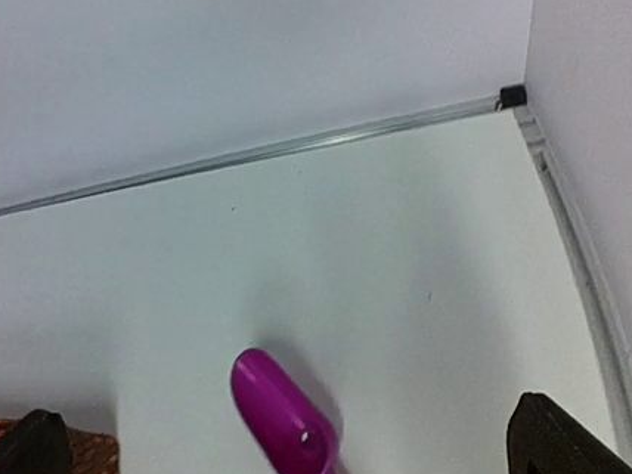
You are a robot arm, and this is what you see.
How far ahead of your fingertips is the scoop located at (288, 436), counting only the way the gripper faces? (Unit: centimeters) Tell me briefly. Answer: Something like 18.1cm.
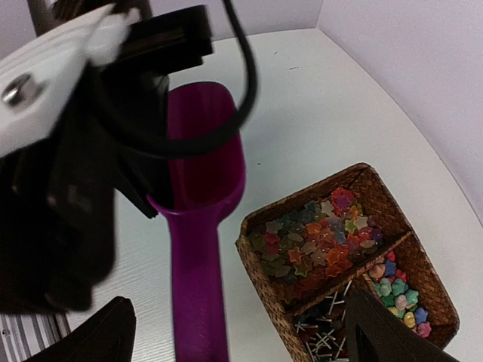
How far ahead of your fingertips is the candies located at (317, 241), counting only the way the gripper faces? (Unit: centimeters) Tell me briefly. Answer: Something like 18.9cm.
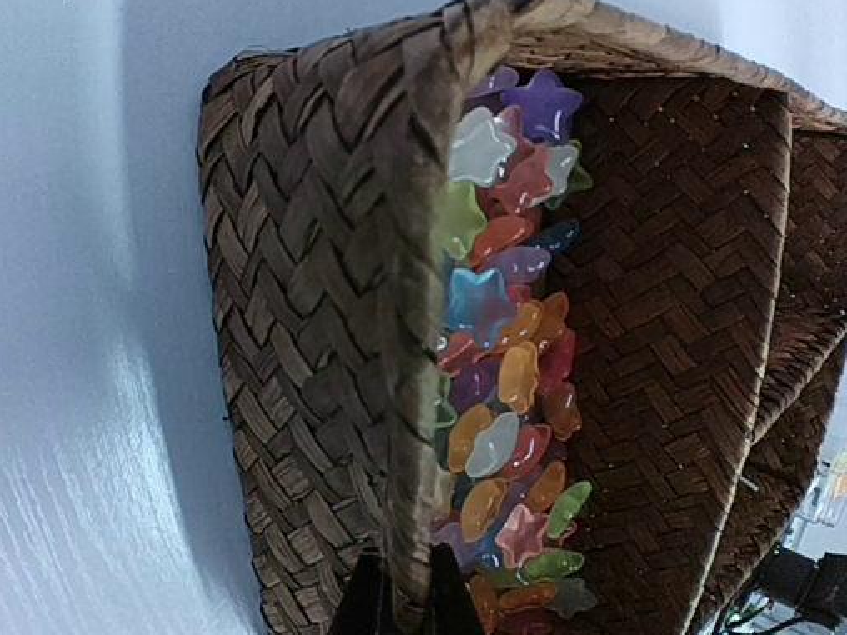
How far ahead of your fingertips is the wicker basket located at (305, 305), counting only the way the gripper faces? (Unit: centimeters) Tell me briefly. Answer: Something like 1.6cm.
